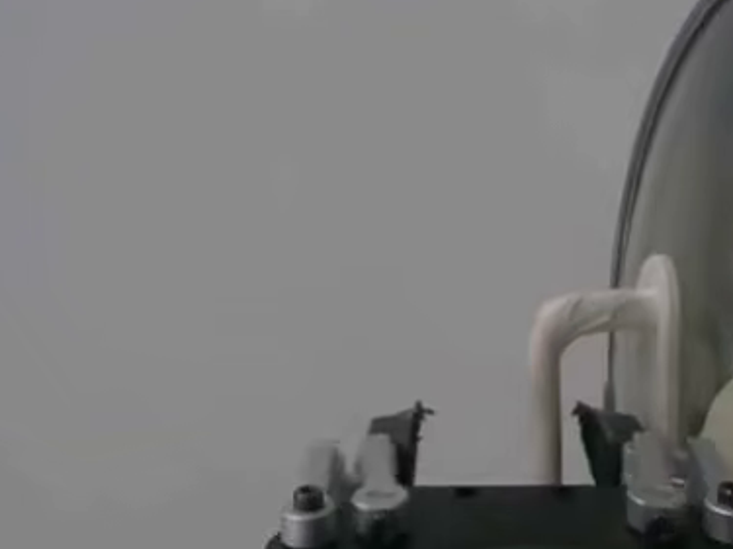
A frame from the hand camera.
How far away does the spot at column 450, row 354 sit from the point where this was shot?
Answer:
Approximately 50.5 centimetres.
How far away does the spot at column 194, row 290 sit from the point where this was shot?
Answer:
Approximately 53.2 centimetres.
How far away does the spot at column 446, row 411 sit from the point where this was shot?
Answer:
Approximately 49.8 centimetres.
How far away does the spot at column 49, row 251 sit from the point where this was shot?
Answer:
Approximately 54.7 centimetres.
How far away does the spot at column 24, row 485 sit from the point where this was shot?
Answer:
Approximately 52.2 centimetres.
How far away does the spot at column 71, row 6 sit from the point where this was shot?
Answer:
Approximately 57.7 centimetres.
